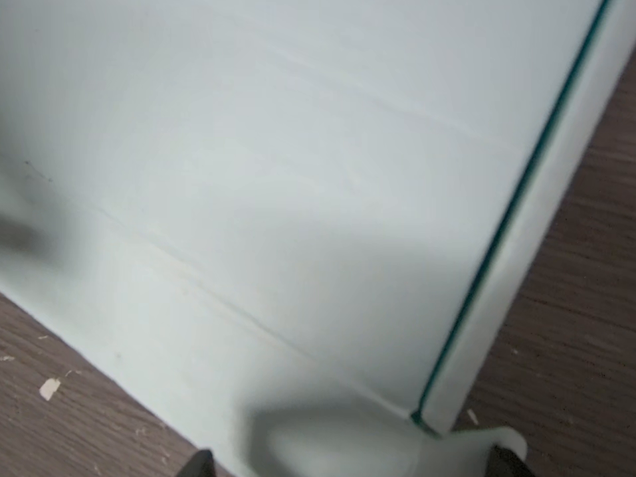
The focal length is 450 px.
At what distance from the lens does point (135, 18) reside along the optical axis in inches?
4.17

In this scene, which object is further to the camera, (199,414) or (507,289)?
(199,414)

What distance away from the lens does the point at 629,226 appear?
10.3 cm

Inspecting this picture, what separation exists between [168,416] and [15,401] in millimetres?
116

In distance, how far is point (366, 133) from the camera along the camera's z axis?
84mm

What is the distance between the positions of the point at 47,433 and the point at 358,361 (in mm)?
157

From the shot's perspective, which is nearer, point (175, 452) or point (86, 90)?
point (86, 90)

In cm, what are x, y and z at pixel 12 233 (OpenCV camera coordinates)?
(-8.3, -0.2, 13.0)

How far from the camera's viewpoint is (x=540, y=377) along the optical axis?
11.3 cm

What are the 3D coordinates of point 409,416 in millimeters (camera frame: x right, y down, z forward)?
(18, 31, 85)

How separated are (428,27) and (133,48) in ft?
0.227

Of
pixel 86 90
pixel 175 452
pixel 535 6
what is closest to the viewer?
pixel 535 6

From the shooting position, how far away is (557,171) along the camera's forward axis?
0.073 m

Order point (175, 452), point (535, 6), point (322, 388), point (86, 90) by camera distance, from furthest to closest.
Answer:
point (175, 452) → point (86, 90) → point (322, 388) → point (535, 6)

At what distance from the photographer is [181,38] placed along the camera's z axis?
0.332ft

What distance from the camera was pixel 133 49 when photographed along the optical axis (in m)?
0.107

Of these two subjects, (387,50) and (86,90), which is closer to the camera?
(387,50)

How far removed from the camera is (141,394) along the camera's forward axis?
0.118 meters

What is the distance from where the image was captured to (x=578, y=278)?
4.25 inches

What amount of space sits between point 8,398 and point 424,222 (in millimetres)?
194

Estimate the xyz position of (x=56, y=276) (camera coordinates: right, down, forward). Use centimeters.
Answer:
(-6.9, 0.9, 12.6)

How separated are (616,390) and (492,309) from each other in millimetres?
56

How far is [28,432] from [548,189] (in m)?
0.209
